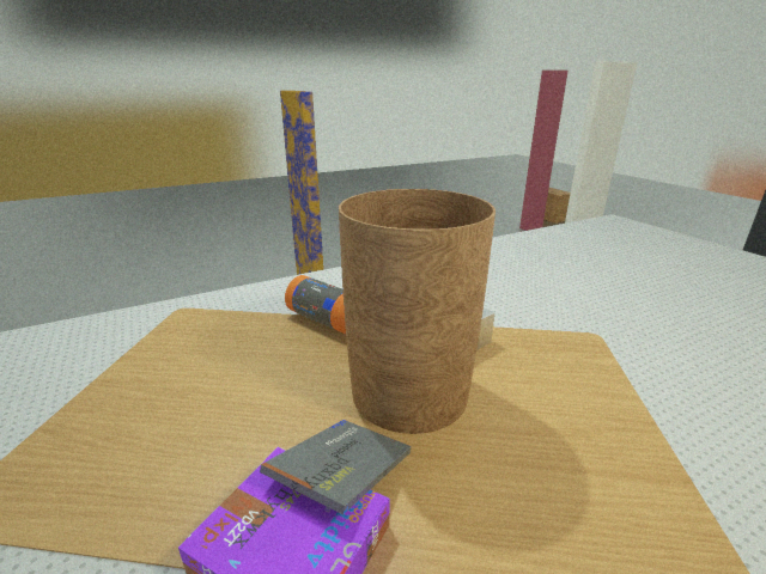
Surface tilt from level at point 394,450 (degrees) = 22 deg
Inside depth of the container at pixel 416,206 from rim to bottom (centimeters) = 19.2 centimetres
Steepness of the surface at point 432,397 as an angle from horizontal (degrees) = 87 deg
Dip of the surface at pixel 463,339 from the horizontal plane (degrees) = 88 deg
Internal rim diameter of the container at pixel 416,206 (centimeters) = 12.8 centimetres
